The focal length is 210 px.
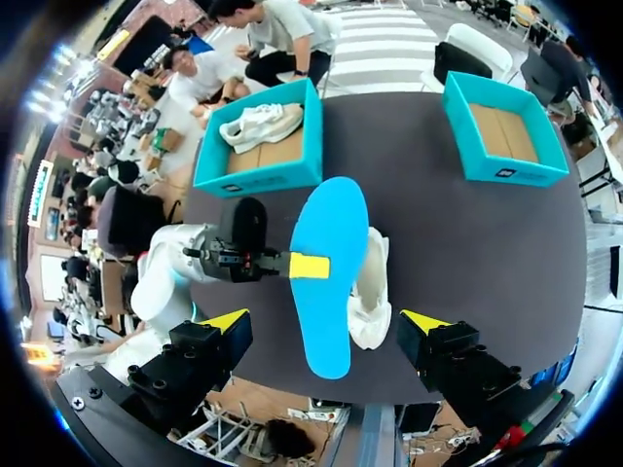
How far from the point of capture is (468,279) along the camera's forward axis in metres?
0.428

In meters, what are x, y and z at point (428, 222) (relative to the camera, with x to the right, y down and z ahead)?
(0.262, -0.043, 0.472)

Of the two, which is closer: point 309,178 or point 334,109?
point 309,178

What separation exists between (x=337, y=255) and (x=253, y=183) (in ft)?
1.360

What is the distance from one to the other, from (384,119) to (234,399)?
92.88 inches

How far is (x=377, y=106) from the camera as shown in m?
0.536

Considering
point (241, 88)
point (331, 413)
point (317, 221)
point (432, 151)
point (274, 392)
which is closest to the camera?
point (317, 221)

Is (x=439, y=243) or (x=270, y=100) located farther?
(x=270, y=100)

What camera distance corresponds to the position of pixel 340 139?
0.556 meters

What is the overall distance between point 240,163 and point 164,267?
0.478 meters

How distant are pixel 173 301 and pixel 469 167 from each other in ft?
2.305

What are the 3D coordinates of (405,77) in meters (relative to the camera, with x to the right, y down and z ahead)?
(0.724, -1.464, 1.313)

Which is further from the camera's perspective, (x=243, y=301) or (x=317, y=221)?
(x=243, y=301)

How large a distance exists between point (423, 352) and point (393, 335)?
1.489 feet

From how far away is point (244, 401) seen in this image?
1.360 metres

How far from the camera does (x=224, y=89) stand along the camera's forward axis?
40.44 inches

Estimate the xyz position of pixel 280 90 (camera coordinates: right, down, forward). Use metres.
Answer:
(-0.134, -0.448, 0.490)

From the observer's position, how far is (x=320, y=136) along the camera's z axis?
1.805 feet

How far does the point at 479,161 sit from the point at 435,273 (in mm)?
298

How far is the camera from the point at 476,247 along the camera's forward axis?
0.431 meters

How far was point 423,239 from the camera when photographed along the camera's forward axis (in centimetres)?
47.2

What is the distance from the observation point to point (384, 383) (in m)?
0.452

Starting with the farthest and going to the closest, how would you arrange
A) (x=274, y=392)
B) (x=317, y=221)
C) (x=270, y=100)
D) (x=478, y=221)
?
(x=274, y=392) > (x=270, y=100) > (x=478, y=221) > (x=317, y=221)
